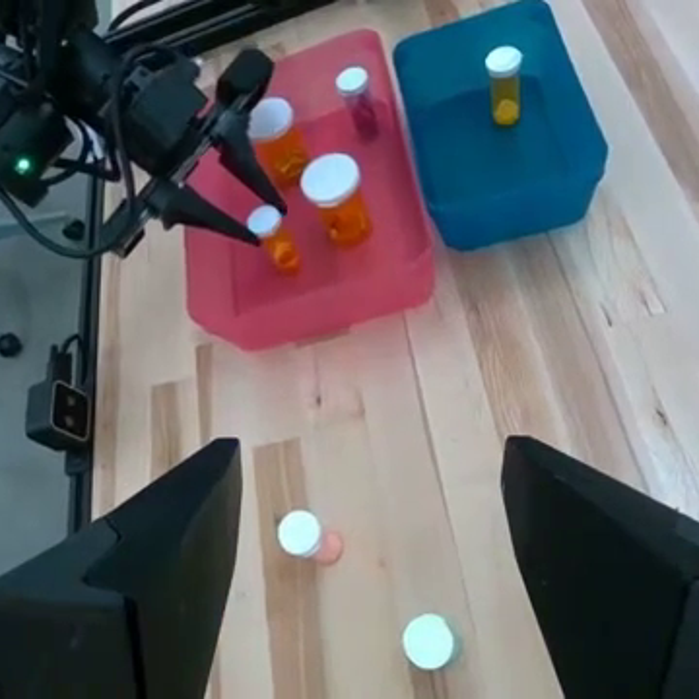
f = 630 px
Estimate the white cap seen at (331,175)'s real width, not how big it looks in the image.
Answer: Maybe 4.5 centimetres.
